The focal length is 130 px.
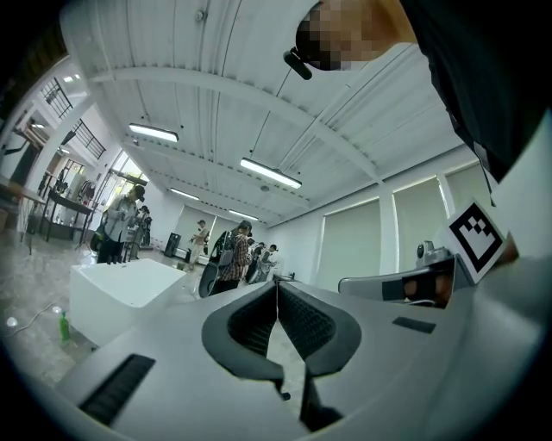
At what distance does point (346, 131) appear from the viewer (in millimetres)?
1474

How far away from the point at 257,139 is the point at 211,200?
127.17 inches

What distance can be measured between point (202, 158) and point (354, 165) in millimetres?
3189

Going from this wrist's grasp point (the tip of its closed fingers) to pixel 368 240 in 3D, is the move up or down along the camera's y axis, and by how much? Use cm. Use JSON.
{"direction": "down", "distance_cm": 33.0}

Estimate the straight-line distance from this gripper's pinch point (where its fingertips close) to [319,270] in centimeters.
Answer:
319.6

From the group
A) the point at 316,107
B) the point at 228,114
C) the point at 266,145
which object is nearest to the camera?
the point at 316,107

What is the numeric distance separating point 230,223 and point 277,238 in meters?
1.897

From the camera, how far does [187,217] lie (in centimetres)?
432.4

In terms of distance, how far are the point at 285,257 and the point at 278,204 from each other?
1.770m

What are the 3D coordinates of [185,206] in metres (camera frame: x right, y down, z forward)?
(-3.418, -0.505, 4.323)

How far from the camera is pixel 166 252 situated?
13.888 ft

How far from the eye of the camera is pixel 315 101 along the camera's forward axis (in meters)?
1.213

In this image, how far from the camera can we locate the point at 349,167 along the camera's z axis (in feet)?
6.834

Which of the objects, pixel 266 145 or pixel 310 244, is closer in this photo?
pixel 266 145

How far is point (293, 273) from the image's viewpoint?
140.62 inches

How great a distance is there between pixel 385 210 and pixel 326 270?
1.740 meters

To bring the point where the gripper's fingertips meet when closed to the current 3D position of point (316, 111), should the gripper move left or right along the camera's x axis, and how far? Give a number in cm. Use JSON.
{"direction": "right", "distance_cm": 51.2}

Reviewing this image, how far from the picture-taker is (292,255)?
3.926 meters

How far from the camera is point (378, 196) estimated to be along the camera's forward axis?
201.7 centimetres

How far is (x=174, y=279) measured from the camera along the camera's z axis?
136.1cm

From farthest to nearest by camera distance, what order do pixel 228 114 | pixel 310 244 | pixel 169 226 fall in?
pixel 169 226 → pixel 310 244 → pixel 228 114

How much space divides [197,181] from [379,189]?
4877mm

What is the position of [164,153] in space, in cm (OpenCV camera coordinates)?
(-261.1, -154.8, 230.8)

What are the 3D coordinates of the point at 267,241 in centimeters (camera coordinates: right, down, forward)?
(-34.7, 93.0, 544.8)

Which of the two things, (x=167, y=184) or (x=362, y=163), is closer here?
(x=362, y=163)

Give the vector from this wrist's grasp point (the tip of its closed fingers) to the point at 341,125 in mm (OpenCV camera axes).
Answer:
(861, -1319, 1305)

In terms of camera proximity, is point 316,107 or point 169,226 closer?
point 316,107
